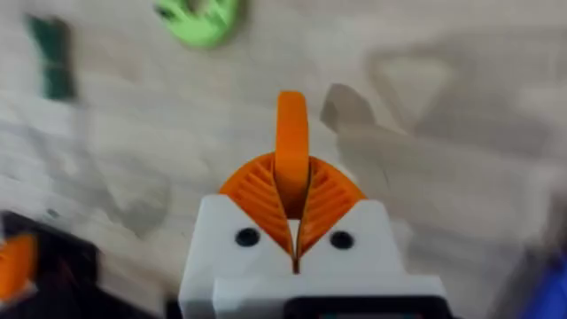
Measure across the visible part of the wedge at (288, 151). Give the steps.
True size ≈ 1.8 cm
Endpoints: (275, 151), (307, 151)
Size in pixels = 307 − 275 = 32 px
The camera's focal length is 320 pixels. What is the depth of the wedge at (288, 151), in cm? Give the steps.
Distance from the camera = focal length × true size ÷ size in pixels = 320 × 1.8 ÷ 32 = 18.0 cm
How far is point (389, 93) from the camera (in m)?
0.30
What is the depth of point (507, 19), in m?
0.27
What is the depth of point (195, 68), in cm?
36.3
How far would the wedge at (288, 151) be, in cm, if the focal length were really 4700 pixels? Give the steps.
Distance from the camera = focal length × true size ÷ size in pixels = 4700 × 1.8 ÷ 32 = 264.4 cm
